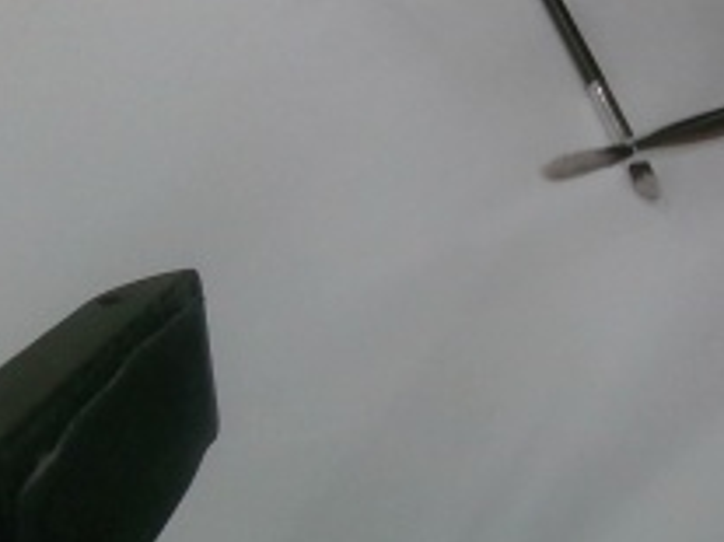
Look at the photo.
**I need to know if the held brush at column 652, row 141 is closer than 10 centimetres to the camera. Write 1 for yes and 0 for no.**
0

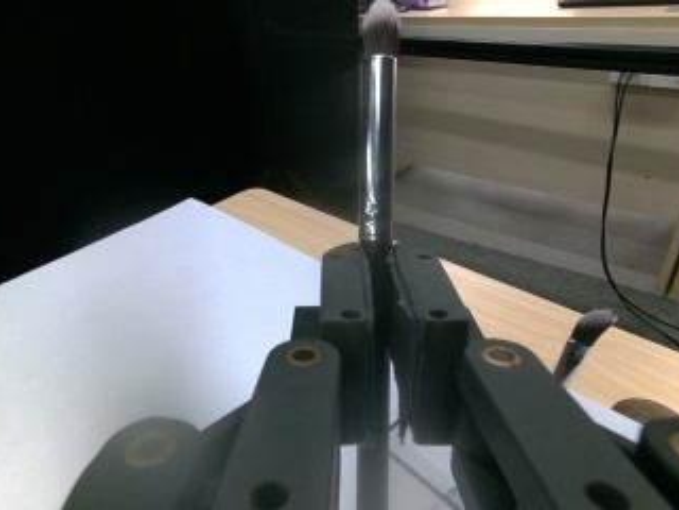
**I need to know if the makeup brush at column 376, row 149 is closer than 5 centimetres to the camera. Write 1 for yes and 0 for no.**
0

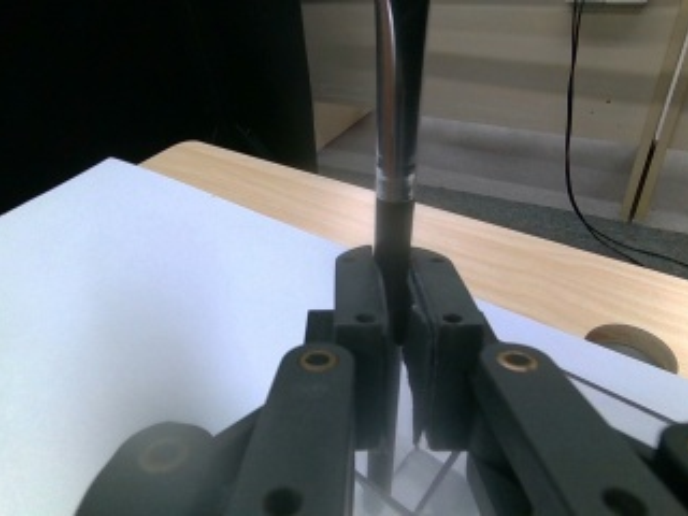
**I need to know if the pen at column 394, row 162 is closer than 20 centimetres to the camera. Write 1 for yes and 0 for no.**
1

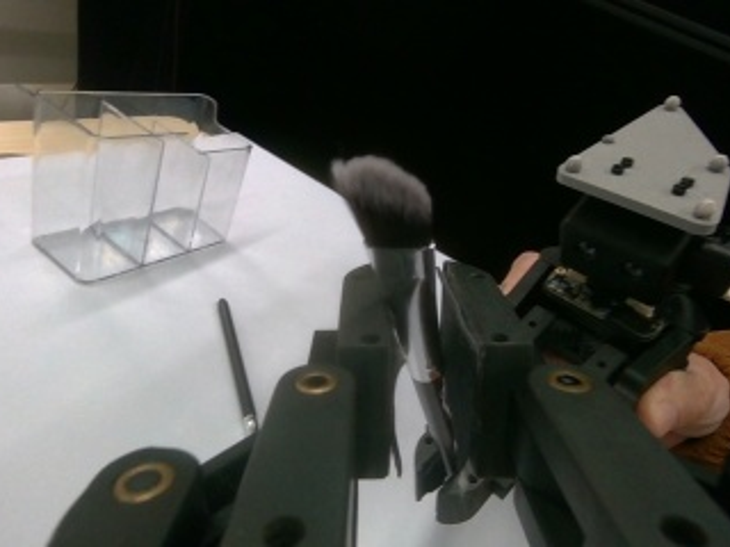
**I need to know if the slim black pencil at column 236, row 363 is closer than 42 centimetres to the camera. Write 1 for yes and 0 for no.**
1

